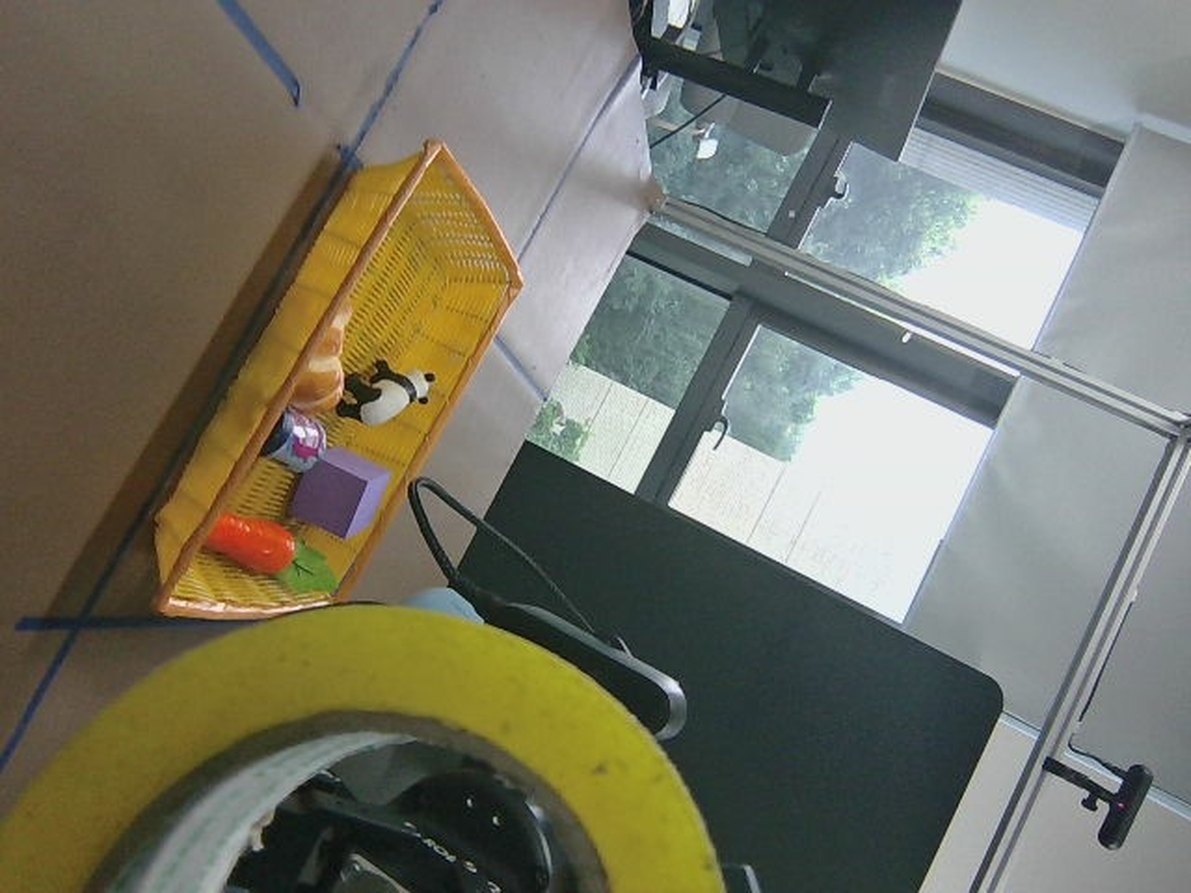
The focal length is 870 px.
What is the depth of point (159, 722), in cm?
11.8
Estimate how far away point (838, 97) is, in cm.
128.9
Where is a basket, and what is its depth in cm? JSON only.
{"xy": [412, 246], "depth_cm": 80.7}
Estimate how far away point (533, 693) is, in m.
0.118
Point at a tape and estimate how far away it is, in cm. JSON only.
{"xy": [151, 800], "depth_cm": 11.4}
